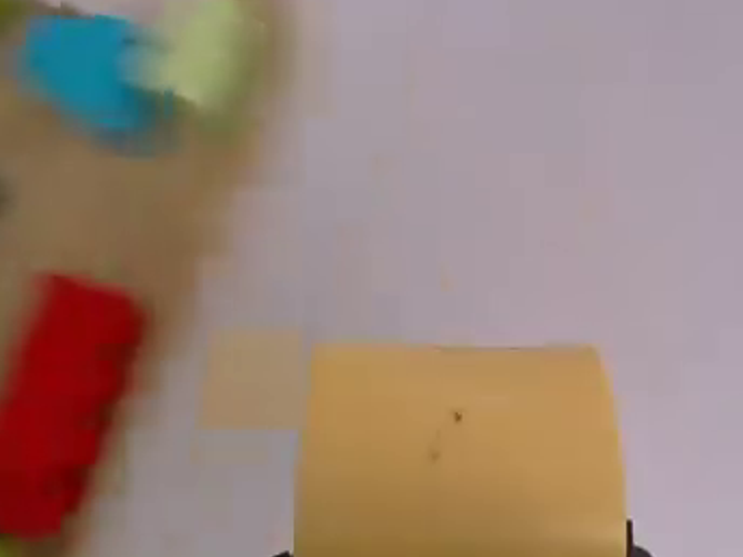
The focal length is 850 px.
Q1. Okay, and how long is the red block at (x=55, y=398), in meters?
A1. 0.068 meters.

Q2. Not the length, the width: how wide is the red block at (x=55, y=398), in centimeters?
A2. 2.9 centimeters.

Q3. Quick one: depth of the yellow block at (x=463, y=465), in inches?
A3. 3.2 inches.

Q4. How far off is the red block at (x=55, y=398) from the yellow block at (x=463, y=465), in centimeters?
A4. 17.1 centimeters.

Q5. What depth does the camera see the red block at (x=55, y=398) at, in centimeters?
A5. 21.9 centimeters.

